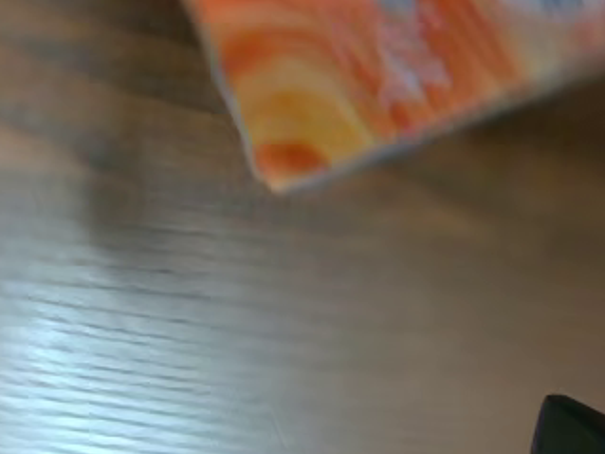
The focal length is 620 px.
Prompt: Need depth of point (x=31, y=126) from the camera. Give it in metres. Round it.
Response: Depth: 0.14 m.

Prompt: If I'm looking through this camera, how far away is the orange box at (x=391, y=23) (metres)? Round it.
Response: About 0.12 m from the camera.

Prompt: How far back from the lens is point (x=181, y=428) (metres)? Round it.
Response: Close to 0.16 m.

Prompt: Point (x=469, y=213) is how far from the camera (metres)? Round it.
Response: Point (x=469, y=213) sits about 0.16 m away.

Prompt: what is distance of point (x=154, y=135) to the camera
Give it in metres. Round it.
Response: 0.14 m from the camera.

Prompt: depth of point (x=160, y=323)
Give it in metres. Round it.
Response: Close to 0.15 m.

